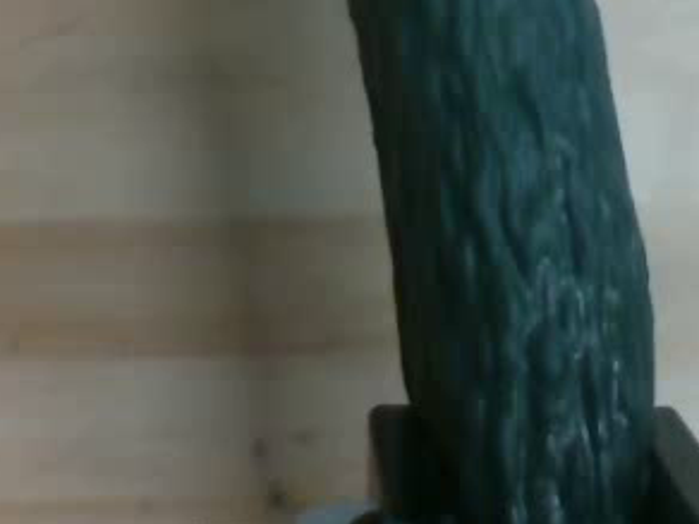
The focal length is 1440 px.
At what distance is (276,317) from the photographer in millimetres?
252

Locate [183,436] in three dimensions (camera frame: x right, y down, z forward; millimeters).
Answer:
(-28, 30, 247)

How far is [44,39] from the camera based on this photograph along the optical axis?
25.9 cm

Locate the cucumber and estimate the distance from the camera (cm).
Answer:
(491, 108), 15.3 cm

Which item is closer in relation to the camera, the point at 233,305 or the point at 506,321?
the point at 506,321

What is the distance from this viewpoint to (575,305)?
0.503 feet

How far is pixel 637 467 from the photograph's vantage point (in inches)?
6.13

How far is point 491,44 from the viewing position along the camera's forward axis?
154mm

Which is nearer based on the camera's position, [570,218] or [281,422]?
[570,218]

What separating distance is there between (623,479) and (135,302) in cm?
11.8

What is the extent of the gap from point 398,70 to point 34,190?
0.377 feet

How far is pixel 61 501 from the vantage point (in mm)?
244

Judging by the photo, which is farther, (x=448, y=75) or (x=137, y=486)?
(x=137, y=486)

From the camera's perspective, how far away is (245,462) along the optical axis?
0.247 meters

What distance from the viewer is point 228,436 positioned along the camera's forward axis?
0.248 m

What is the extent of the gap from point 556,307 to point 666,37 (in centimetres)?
12.7

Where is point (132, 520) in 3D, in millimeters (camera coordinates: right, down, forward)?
(-37, 44, 244)
